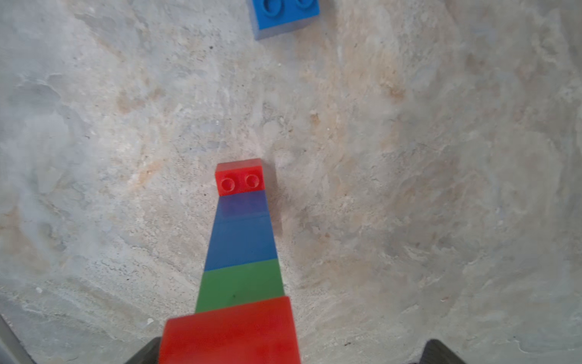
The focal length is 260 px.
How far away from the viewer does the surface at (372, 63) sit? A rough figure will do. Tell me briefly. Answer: I'd estimate 186 mm.
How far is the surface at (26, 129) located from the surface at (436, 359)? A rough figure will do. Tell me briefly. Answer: About 243 mm.
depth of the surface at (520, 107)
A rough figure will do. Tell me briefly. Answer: Around 216 mm.
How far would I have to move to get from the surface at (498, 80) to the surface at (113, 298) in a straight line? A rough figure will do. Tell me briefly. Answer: approx 354 mm
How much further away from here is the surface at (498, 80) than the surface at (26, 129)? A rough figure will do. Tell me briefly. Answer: About 42 mm.
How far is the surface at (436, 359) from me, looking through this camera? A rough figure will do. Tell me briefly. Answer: It's roughly 81 mm from the lens.
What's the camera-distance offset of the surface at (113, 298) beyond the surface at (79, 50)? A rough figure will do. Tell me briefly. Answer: The surface at (113, 298) is farther by 55 mm.
